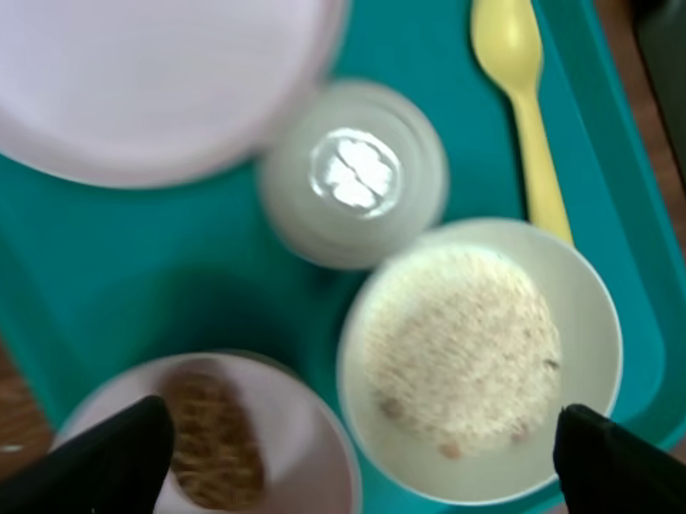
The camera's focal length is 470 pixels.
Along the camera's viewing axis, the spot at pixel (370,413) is 20.0 centimetres out.
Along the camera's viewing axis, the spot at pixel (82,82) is 21.2 centimetres out.
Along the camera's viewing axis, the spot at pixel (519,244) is 18.9 centimetres out.
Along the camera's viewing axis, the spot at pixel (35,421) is 23.0 centimetres out.
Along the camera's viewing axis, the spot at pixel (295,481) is 21.4 centimetres out.
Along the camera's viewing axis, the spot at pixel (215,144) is 21.2 centimetres out.
